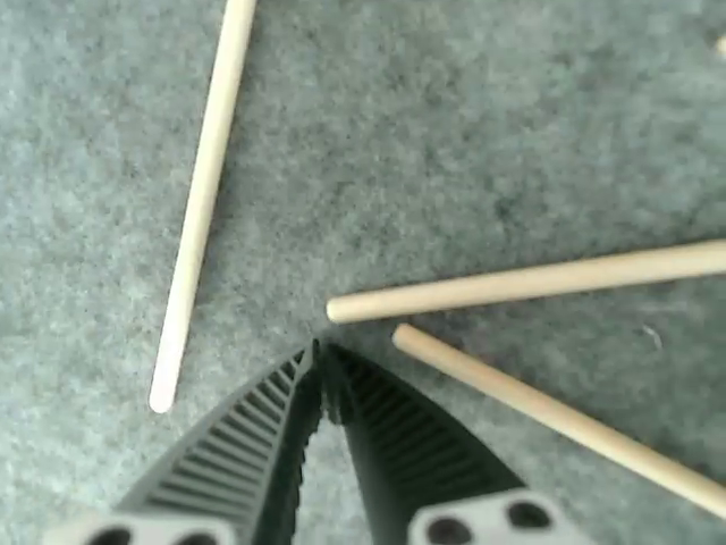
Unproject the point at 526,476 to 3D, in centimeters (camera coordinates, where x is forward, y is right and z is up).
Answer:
(11.4, 3.7, -4.5)

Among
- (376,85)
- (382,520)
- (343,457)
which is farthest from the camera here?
(343,457)

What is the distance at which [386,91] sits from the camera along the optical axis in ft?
0.325

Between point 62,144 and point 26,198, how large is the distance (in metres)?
0.017

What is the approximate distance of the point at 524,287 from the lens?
0.334 feet

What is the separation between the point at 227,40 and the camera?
0.102 metres

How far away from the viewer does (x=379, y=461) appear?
84 mm

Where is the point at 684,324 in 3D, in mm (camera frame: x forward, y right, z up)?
(99, 62, -10)

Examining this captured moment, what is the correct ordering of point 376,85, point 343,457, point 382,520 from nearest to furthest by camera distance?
point 382,520 < point 376,85 < point 343,457

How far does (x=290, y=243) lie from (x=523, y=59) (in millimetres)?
58

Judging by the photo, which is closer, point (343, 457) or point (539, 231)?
point (539, 231)

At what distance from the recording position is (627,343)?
0.335 ft

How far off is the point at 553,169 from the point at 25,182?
0.117 meters

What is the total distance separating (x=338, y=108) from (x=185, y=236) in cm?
4.5

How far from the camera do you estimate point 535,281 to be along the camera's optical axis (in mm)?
101

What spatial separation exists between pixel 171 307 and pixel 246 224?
0.092 ft

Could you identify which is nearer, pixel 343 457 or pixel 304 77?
pixel 304 77

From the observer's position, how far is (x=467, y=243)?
0.104 meters

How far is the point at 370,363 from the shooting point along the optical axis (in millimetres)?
112

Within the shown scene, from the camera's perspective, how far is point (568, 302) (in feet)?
0.336

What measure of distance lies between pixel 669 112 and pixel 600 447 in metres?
0.066

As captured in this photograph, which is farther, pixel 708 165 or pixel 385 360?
pixel 385 360

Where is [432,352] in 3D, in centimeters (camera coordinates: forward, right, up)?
(10.9, 1.5, -1.7)
